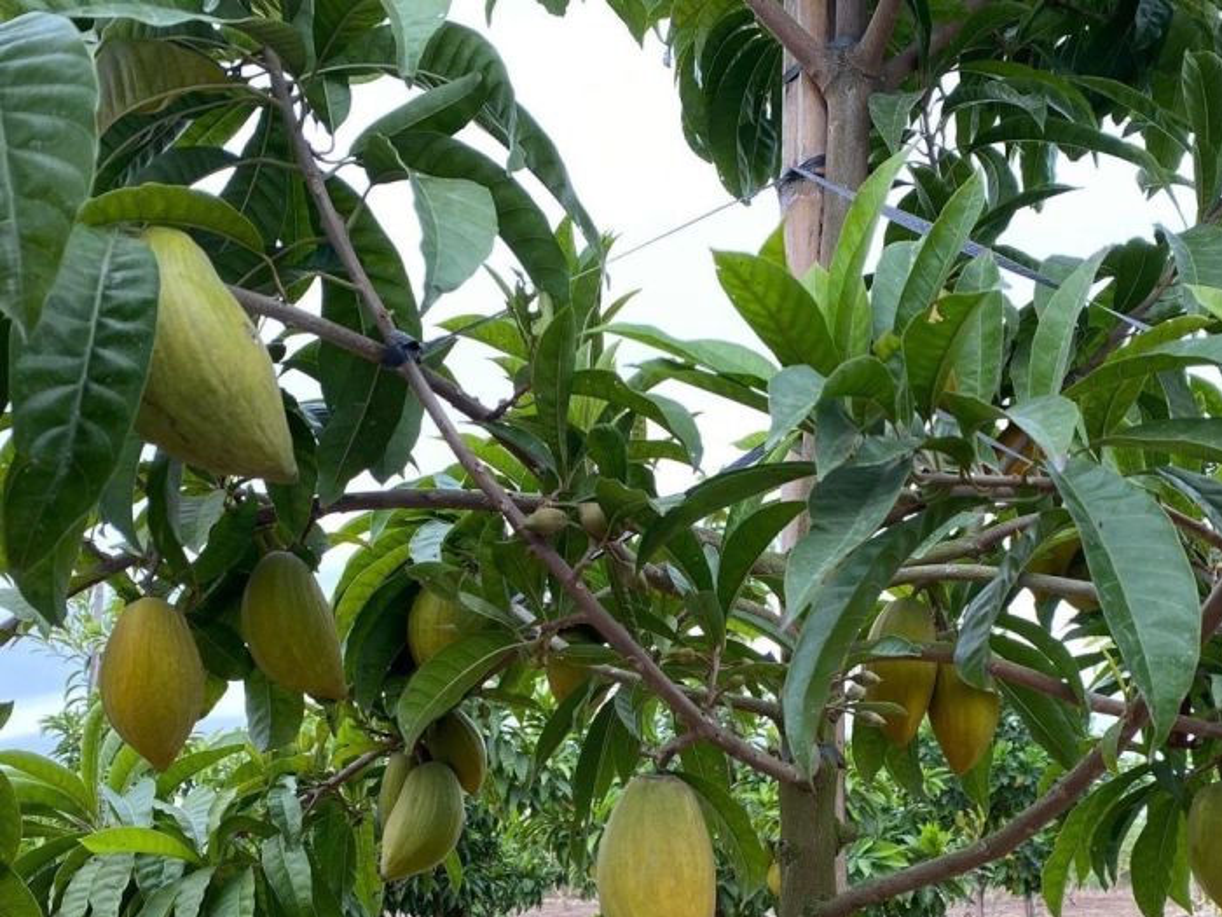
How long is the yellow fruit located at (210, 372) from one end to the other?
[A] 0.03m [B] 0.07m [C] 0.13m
[C]
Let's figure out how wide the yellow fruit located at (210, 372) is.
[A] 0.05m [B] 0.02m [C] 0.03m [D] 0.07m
[D]
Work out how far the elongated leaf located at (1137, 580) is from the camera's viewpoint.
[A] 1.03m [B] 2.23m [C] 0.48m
[A]
